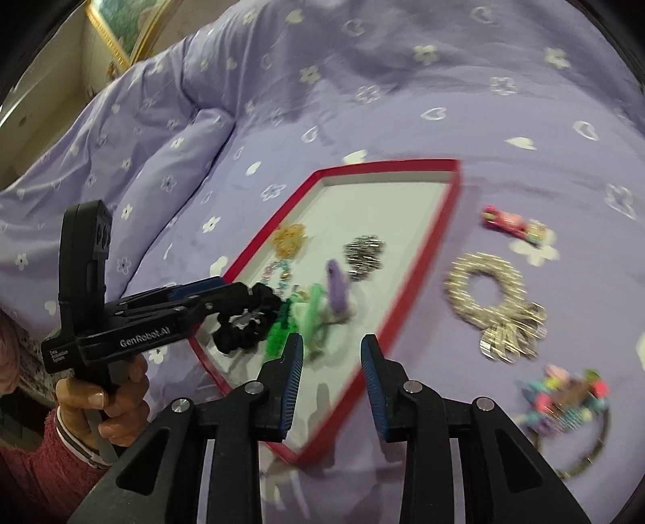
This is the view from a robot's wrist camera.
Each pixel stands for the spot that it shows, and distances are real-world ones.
Q: distance between the spot at pixel (276, 416) and the spot at pixel (238, 100)?
30.1 inches.
The spot at pixel (130, 225) to the spot at pixel (392, 188), how far?
24.8 inches.
What's the depth to the spot at pixel (392, 188)?
10.7 inches.
how far between the spot at pixel (282, 114) and the spot at pixel (330, 287)
19.1 inches.
